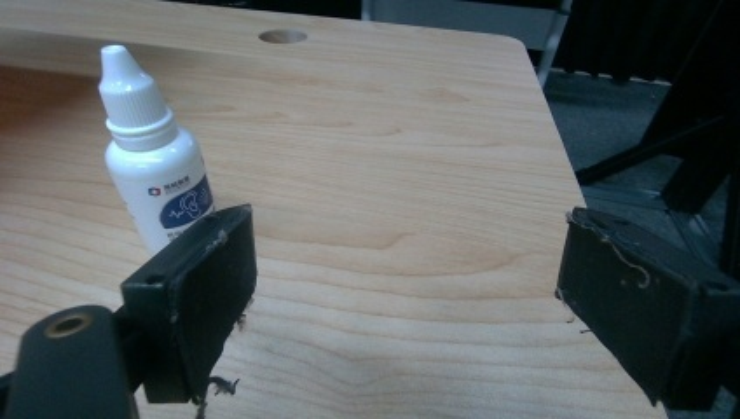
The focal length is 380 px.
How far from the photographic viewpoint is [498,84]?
325mm

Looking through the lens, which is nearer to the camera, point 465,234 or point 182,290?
point 182,290

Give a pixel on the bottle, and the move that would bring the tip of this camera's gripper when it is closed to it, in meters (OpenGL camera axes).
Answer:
(156, 171), offset (-0.081, 0.019, -0.015)

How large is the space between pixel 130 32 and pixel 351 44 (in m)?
0.231

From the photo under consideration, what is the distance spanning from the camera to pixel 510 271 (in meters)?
0.166

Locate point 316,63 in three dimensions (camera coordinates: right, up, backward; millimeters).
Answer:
(-47, 131, -340)

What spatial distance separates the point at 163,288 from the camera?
0.060 meters

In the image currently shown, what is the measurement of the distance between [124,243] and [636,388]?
0.679 feet

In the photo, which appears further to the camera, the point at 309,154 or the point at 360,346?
the point at 309,154

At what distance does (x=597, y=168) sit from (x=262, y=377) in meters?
1.254

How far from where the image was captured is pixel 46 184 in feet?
0.628

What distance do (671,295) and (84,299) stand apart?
7.00 inches

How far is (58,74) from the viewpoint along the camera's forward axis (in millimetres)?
296

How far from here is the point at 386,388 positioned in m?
0.124

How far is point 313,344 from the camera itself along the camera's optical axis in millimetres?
134

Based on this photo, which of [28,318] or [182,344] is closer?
[182,344]

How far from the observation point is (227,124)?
24.8cm

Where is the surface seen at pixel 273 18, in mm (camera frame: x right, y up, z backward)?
(-113, 224, -443)
